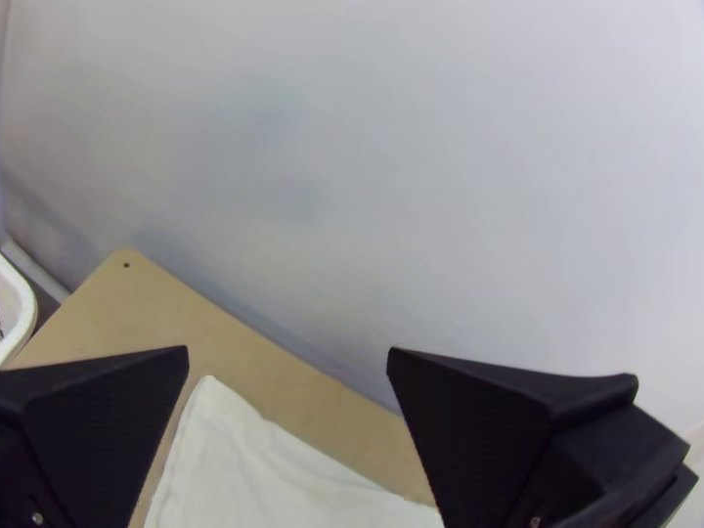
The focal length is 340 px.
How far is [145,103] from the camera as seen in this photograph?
0.946ft

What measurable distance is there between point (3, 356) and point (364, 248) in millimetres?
406

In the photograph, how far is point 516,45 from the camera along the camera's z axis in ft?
0.710

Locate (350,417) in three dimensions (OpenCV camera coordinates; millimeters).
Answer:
(4, 196, 405)

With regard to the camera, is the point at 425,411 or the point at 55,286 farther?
the point at 55,286

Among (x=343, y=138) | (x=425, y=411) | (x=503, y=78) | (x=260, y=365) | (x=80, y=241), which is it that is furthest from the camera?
(x=80, y=241)

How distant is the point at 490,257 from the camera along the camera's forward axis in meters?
0.350

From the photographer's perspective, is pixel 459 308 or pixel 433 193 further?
pixel 459 308

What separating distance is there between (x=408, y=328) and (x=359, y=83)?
0.295m

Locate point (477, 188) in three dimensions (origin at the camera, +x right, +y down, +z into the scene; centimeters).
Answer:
(12.4, -7.2, 30.7)

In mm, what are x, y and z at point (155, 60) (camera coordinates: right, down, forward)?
(-189, -215, 257)

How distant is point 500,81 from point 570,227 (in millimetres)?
169

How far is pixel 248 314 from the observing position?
45.6cm

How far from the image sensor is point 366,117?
0.929 ft

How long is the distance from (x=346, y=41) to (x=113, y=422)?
296mm

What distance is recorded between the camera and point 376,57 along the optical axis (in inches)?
9.74

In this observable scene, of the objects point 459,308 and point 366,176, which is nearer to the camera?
point 366,176

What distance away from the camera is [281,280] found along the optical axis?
1.351 feet

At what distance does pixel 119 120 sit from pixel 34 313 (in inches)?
9.70

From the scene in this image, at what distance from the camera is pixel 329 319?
438mm

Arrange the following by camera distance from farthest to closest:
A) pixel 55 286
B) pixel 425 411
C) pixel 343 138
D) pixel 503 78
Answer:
pixel 55 286, pixel 343 138, pixel 503 78, pixel 425 411

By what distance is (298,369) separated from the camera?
0.404 metres

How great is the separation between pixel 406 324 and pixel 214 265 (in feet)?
0.854
